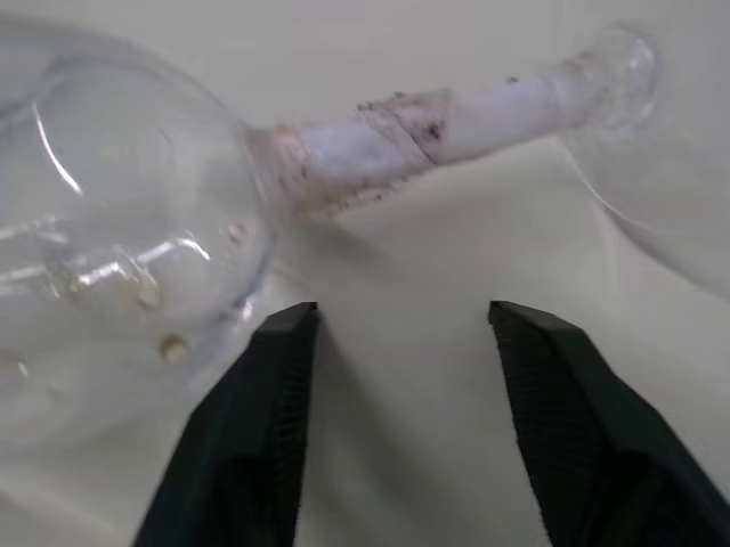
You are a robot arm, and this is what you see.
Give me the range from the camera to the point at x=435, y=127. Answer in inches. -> 3.8in.
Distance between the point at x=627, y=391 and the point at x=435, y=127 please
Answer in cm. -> 6.2cm.
